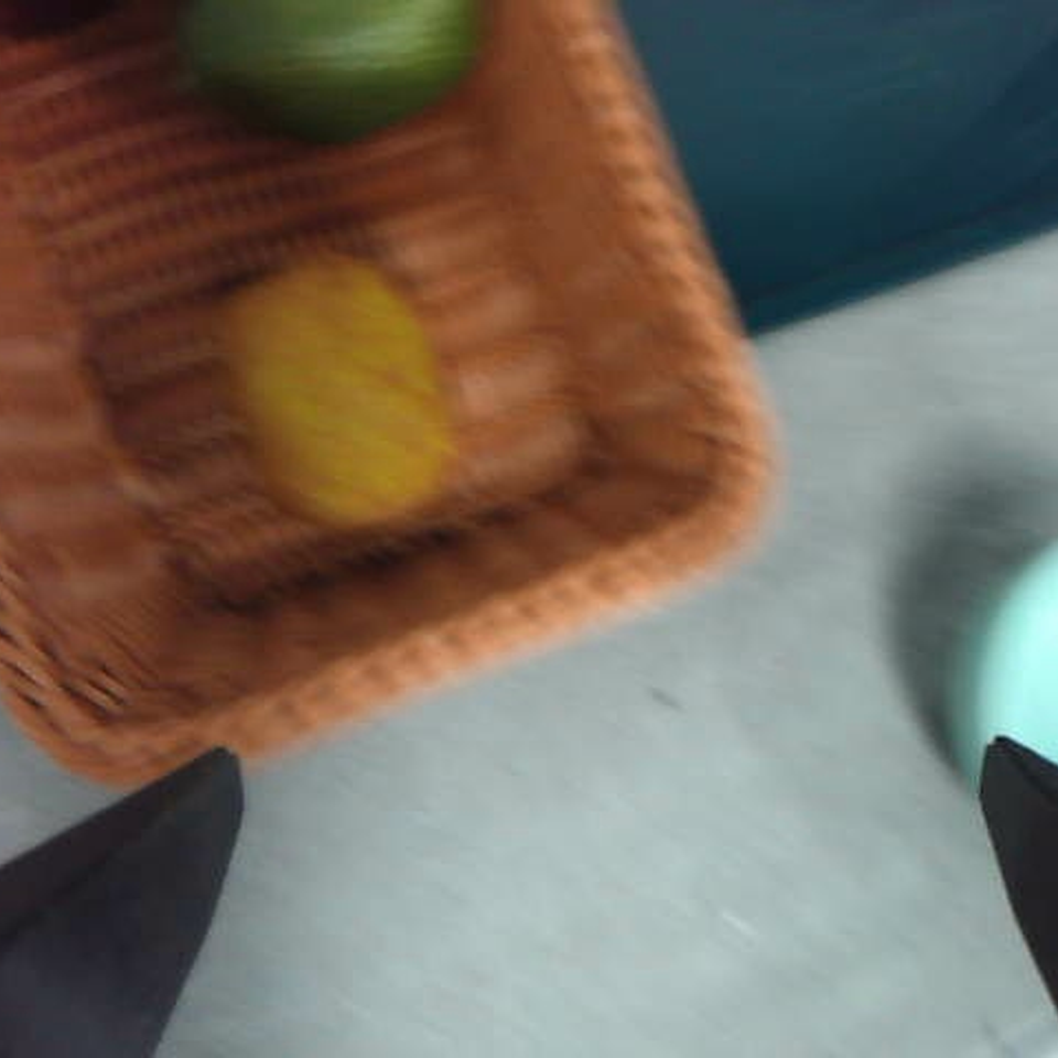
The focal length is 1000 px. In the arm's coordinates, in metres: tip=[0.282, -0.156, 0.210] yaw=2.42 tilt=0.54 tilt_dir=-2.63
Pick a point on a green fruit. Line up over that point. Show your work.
Green fruit: at (327, 71)
Where the gripper would land: (501, 716)
Error right in the image ≈ -0.052 m
Error up in the image ≈ 0.168 m
Image right, in the arm's axes = (cos(yaw), sin(yaw)) = (cos(2.42), sin(2.42)) = (-0.751, 0.661)
Image up, in the arm's axes = (-sin(yaw), cos(yaw)) = (-0.661, -0.751)
Move = error right · image right + error up · image up = -0.052 · (-0.751, 0.661) + 0.168 · (-0.661, -0.751) = (-0.072, -0.161) m
Target = tip + move = (0.282, -0.156) + (-0.072, -0.161) = (0.210, -0.317) m
Length of the move = √((-0.072)² + (-0.161)²) = 0.176 m
Lined up to begin with (within 0.02 m)? 0.176 ≥ 0.02, so no
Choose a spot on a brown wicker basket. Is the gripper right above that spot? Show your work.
Brown wicker basket: at (162, 618)
Where the gripper would land: (501, 716)
Error right in the image ≈ -0.092 m
Error up in the image ≈ 0.028 m
Image right, in the arm's axes = (cos(yaw), sin(yaw)) = (cos(2.42), sin(2.42)) = (-0.751, 0.661)
Image up, in the arm's axes = (-sin(yaw), cos(yaw)) = (-0.661, -0.751)
Move = error right · image right + error up · image up = -0.092 · (-0.751, 0.661) + 0.028 · (-0.661, -0.751) = (0.051, -0.082) m
Target = tip + move = (0.282, -0.156) + (0.051, -0.082) = (0.333, -0.238) m
Length of the move = √(0.051² + (-0.082)²) = 0.097 m
Lined up (within 0.02 m)? 0.097 ≥ 0.02, so no
